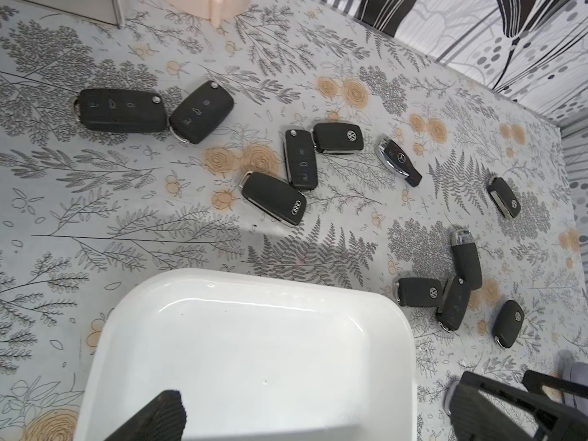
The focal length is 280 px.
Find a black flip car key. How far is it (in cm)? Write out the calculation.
Position in the image: (270, 193)
Edges: (244, 177), (302, 215)
Size in the image = sqrt((302 - 244)^2 + (215 - 177)^2) = 69 px
Real size: about 6.8 cm
Distance = focal length * real size / size in the image = 280 * 6.8 / 69 = 27.6 cm
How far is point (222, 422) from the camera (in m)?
0.239
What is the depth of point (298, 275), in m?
0.296
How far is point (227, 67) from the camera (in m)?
0.308
